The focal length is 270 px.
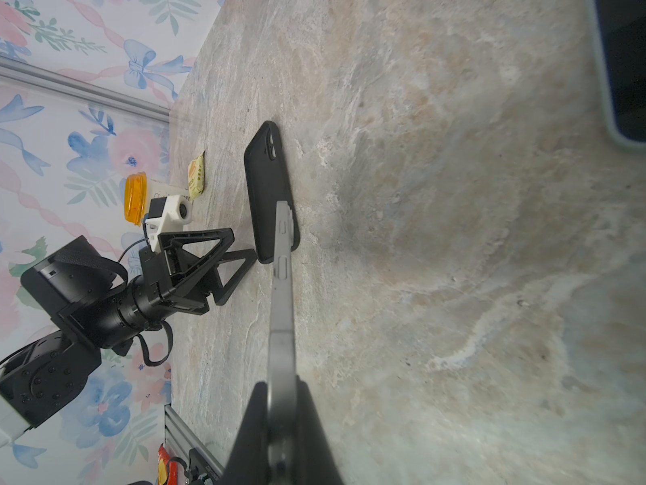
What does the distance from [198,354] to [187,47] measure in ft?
1.951

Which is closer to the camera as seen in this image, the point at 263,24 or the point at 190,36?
the point at 263,24

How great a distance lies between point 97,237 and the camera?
568 mm

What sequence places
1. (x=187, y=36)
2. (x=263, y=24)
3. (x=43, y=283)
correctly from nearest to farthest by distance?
(x=43, y=283) < (x=263, y=24) < (x=187, y=36)

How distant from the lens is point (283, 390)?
7.5 cm

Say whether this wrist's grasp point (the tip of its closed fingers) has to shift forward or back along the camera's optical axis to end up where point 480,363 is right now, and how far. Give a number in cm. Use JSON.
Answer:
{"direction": "forward", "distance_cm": 7.7}

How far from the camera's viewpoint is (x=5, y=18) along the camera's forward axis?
0.410m

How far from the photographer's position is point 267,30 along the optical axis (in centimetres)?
34.4

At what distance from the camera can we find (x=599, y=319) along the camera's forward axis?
140 mm

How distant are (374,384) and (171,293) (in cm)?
19.6

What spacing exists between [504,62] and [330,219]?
0.481 feet

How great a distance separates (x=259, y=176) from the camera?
0.340m

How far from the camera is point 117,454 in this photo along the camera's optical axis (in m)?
0.532

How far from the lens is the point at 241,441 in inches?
2.56

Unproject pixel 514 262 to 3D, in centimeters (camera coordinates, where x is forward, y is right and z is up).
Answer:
(16.1, 9.9, -1.0)

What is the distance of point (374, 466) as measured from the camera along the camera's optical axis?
0.213 meters

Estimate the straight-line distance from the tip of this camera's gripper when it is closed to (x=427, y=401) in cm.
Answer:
13.4

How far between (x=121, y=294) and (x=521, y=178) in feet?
1.172

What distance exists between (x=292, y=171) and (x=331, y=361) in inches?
7.26

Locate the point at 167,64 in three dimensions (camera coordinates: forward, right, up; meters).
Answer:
(0.573, -0.357, 0.382)

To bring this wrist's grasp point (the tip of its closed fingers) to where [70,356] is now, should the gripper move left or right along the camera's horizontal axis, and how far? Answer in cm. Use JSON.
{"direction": "left", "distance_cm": 24.0}

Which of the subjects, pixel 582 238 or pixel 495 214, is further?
pixel 495 214

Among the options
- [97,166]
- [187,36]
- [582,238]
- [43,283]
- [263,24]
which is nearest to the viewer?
[582,238]

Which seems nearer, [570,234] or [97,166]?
[570,234]

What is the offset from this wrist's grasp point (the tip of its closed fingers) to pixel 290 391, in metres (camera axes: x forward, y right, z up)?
(-0.018, 0.007, 0.012)

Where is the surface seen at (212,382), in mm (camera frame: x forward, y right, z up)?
(422, -182, -215)

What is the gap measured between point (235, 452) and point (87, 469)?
748 millimetres
